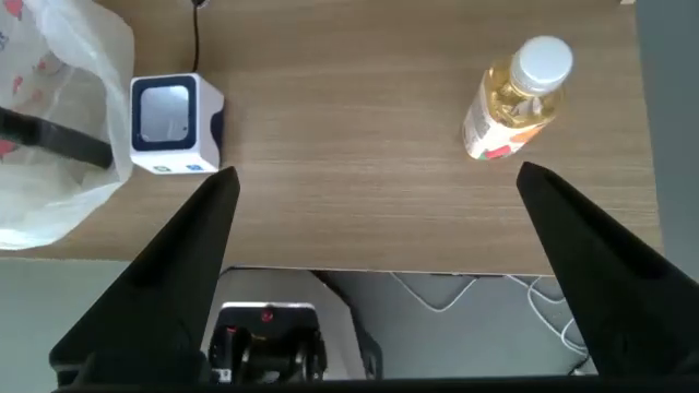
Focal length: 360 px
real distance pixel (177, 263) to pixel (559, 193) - 101 mm.
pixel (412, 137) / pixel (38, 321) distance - 1520 mm.
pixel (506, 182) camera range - 419 mm.
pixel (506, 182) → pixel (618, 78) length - 188 mm.
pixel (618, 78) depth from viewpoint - 427 mm.
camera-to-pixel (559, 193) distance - 99 mm.
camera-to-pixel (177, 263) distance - 82 mm.
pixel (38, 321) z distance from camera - 1250 mm.
